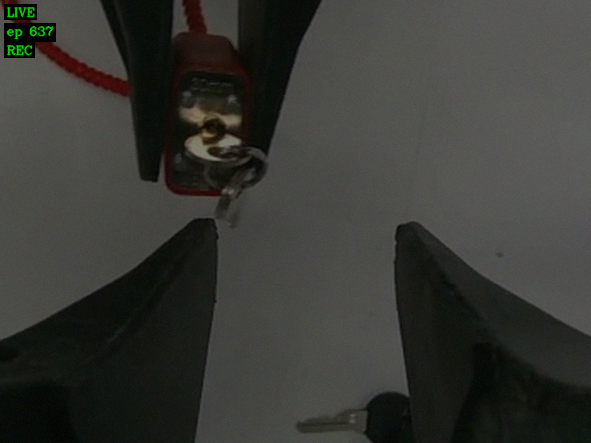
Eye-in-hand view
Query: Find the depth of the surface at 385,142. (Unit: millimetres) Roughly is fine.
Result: About 286mm
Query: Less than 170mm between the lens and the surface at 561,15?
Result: No
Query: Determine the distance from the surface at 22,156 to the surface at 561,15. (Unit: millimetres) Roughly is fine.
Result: About 260mm
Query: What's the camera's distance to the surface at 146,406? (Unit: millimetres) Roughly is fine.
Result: About 91mm
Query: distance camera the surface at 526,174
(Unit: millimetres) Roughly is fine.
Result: About 320mm
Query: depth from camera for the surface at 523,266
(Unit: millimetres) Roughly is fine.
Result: About 323mm
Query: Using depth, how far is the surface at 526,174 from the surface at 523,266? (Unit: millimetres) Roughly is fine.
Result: About 44mm
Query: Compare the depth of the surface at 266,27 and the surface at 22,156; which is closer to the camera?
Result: The surface at 266,27
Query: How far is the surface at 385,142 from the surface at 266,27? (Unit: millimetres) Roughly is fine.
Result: About 153mm
